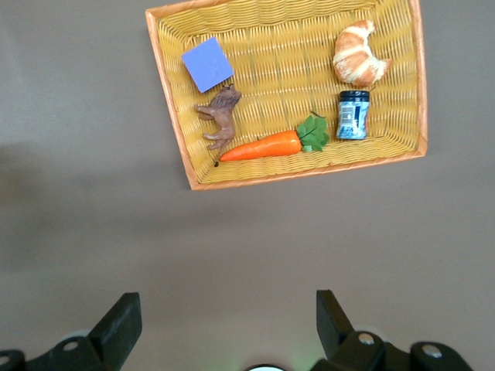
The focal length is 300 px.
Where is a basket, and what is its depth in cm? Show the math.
Location: (277, 42)
Endpoints: (166, 99), (424, 67)
Span in pixels = √((424 - 166)² + (99 - 67)²) = 260 px
True span ≈ 39.3 cm
Distance from the camera = focal length × true span / span in pixels = 300 × 39.3 / 260 = 45.3 cm
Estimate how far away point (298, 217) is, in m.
0.566
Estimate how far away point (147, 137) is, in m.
0.538
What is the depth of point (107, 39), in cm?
50.1
